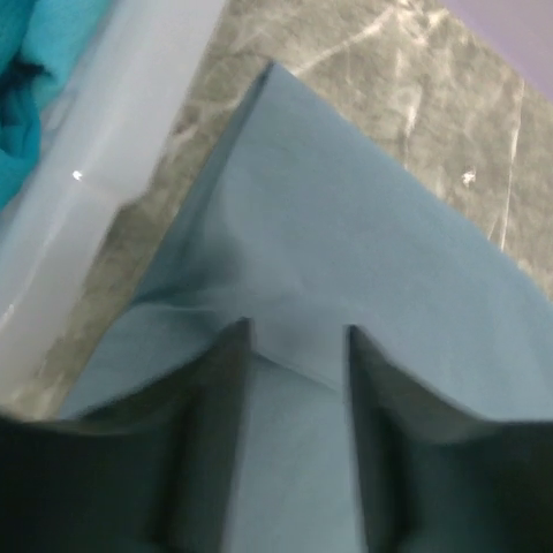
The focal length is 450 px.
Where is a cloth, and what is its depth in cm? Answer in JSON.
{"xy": [303, 233], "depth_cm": 23.2}
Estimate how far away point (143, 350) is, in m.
0.193
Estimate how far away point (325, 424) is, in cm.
24.5
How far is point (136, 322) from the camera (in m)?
0.191
